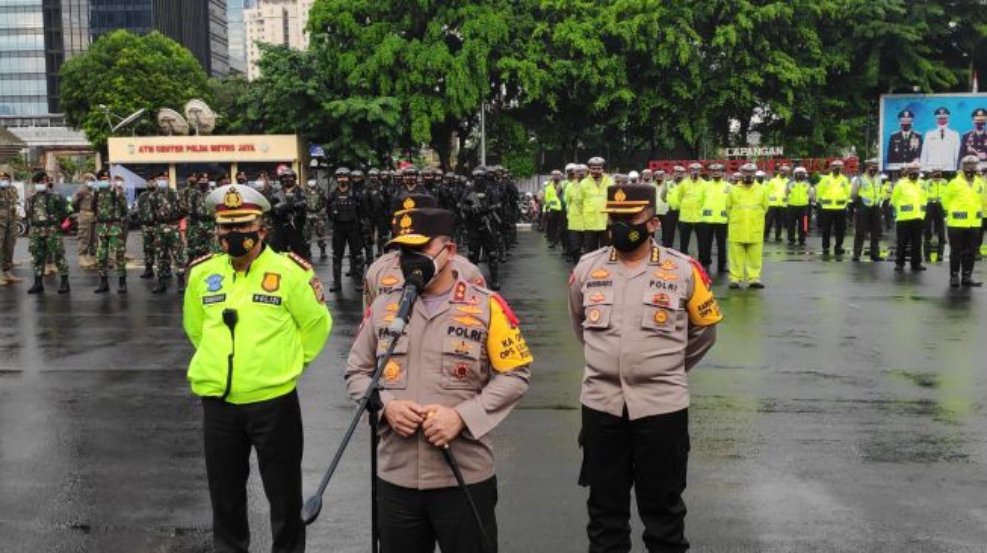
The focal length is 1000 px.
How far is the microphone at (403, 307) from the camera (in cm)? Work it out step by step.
Edges: (413, 284), (394, 336)
True span across the line of sight ≈ 18.2 cm
Apparent span = √((413 − 394)² + (336 − 284)²) = 55 px
Distance from the camera = focal length × true span ÷ apparent span = 1000 × 18.2 ÷ 55 = 330.9 cm
